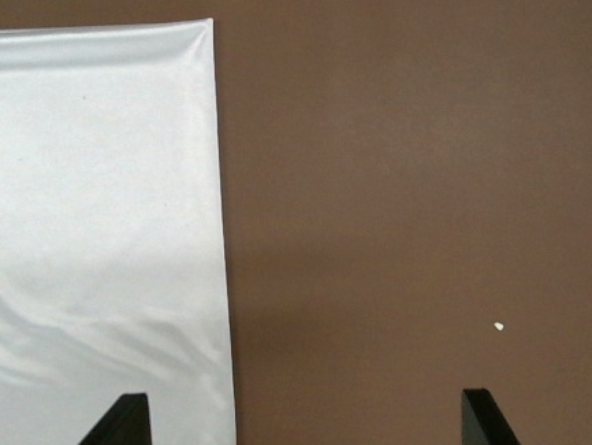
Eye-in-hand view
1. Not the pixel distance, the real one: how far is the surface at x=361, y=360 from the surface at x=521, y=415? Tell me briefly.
That's roughly 19.1 cm.
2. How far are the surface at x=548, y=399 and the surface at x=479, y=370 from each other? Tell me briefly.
8.6 cm or so.
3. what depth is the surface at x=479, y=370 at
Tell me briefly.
About 58.1 cm.
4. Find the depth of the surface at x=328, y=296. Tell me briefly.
I'd say 59.2 cm.
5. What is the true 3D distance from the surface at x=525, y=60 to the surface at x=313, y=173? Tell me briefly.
My estimate is 26.2 cm.
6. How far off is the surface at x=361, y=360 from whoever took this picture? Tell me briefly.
It's about 59.3 cm away.
